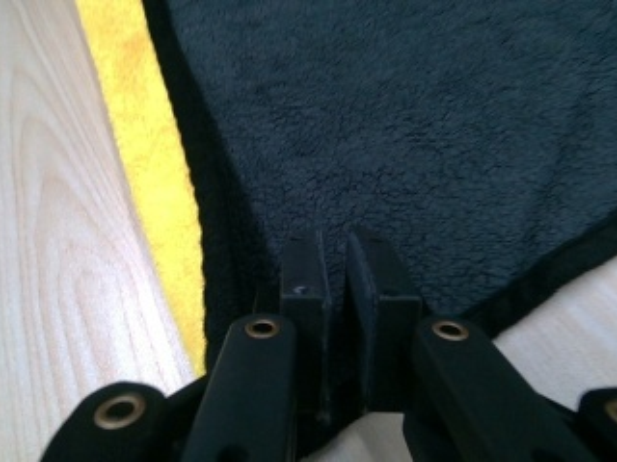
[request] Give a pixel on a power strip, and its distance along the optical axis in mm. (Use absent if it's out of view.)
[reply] absent
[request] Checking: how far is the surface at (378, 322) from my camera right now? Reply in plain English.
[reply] Relative to the camera, the surface at (378, 322) sits at a depth of 72 millimetres.
